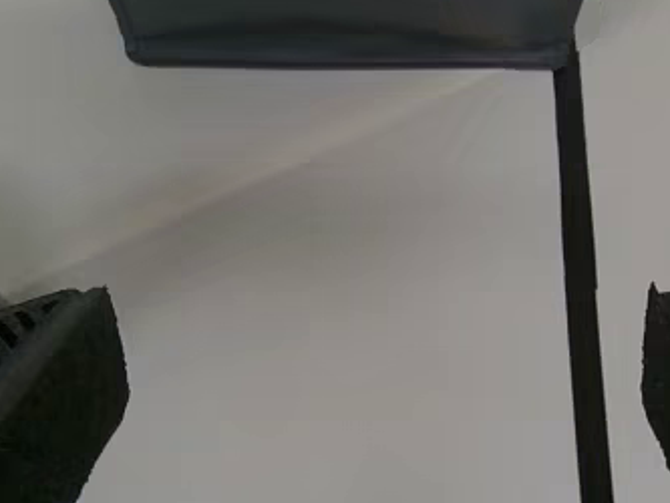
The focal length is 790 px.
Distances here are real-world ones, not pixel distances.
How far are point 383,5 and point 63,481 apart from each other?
0.423 metres

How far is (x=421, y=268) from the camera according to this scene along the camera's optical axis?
1.531 ft

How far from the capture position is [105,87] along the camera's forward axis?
54.0cm

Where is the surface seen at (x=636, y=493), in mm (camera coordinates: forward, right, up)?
(401, 160, -129)

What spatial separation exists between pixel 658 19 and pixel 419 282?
267mm

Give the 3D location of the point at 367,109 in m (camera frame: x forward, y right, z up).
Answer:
(0.519, 0.022, 0.092)

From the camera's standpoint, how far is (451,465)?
0.416 meters

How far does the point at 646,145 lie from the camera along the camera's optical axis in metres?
0.492

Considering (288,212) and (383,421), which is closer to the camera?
(383,421)

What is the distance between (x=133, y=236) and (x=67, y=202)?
1.94 inches

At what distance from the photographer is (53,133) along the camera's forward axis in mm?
527

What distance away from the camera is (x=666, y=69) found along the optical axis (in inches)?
20.37

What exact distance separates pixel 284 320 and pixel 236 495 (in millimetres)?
99

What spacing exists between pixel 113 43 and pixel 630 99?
35.0 centimetres

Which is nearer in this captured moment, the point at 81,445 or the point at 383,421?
the point at 81,445

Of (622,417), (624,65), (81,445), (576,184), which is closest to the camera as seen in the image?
(81,445)

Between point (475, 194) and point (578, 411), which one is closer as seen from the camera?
point (578, 411)

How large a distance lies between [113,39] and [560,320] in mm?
351

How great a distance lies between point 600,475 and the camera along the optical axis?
40.7cm

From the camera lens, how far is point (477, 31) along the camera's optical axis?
1.640 feet

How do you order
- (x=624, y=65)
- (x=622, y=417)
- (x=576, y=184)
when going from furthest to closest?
(x=624, y=65) > (x=576, y=184) > (x=622, y=417)

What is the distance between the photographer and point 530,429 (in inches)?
16.56

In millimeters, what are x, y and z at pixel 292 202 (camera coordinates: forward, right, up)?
(493, -25, 30)
